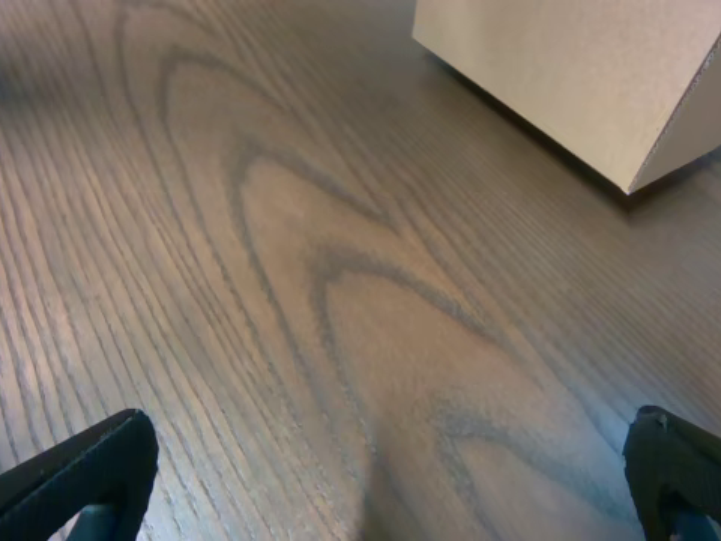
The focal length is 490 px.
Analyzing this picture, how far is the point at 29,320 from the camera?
22.5cm

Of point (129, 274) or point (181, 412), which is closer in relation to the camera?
point (181, 412)

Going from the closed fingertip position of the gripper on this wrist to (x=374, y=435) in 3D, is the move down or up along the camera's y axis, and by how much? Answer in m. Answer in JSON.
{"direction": "down", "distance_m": 0.033}

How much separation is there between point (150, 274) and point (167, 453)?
0.289ft

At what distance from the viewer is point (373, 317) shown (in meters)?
0.231

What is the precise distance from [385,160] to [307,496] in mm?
189

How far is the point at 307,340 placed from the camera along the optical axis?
0.734 feet

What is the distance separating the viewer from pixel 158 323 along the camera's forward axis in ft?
0.743

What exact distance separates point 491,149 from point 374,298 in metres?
0.135

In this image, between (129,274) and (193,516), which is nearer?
(193,516)

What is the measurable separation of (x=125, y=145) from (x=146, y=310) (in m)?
0.118

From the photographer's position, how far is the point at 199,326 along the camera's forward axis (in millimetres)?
226

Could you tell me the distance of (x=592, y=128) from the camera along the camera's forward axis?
0.243 m

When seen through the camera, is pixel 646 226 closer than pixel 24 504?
No

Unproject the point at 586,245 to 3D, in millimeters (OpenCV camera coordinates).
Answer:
(124, -14, 261)

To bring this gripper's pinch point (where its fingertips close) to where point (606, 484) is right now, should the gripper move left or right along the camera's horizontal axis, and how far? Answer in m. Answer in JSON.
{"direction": "right", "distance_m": 0.095}

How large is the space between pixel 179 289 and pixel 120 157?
0.338ft

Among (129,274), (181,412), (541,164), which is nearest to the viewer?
(181,412)

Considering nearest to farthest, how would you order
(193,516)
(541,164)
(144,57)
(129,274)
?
(193,516), (129,274), (541,164), (144,57)

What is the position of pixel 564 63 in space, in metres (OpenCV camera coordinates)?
(0.103, -0.104, 0.240)

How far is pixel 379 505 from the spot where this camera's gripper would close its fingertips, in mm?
106

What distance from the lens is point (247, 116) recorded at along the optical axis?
31.1cm

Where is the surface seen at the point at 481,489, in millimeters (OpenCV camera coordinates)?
(48, 86, 189)

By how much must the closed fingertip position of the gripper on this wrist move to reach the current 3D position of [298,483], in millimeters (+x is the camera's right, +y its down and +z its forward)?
(-28, 48, 94)

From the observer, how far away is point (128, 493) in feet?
0.292

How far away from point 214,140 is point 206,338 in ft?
0.437

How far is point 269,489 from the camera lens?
0.188m
